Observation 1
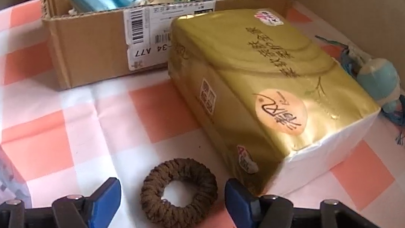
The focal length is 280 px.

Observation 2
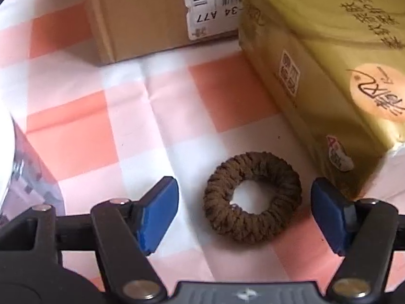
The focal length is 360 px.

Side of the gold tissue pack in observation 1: right.
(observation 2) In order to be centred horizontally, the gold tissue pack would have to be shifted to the left.
